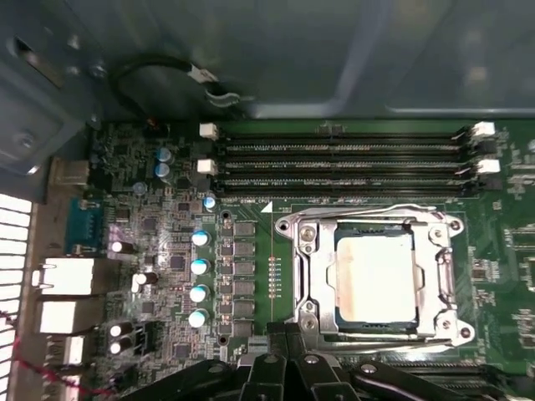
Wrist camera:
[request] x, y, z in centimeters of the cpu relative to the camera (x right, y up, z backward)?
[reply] 5.6, -3.9, -16.9
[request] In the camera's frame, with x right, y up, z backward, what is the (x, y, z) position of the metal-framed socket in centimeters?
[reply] 2.0, -3.7, -17.3
